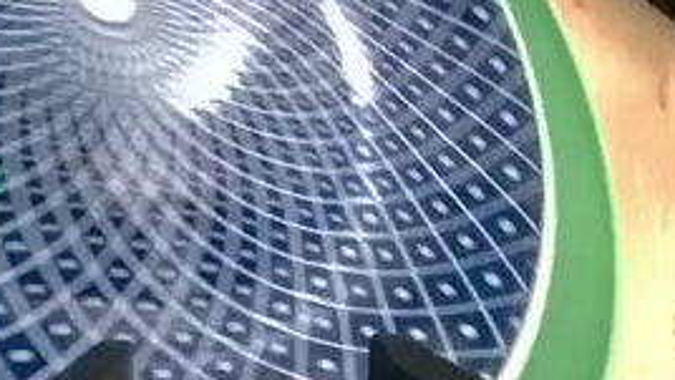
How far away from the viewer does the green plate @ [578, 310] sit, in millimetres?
203 mm
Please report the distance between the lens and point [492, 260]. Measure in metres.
0.201 m
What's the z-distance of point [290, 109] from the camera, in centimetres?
21.0 cm
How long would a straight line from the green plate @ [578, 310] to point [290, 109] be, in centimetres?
8.3 cm
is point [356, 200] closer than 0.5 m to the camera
Yep
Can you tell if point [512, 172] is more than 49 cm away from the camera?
Nope
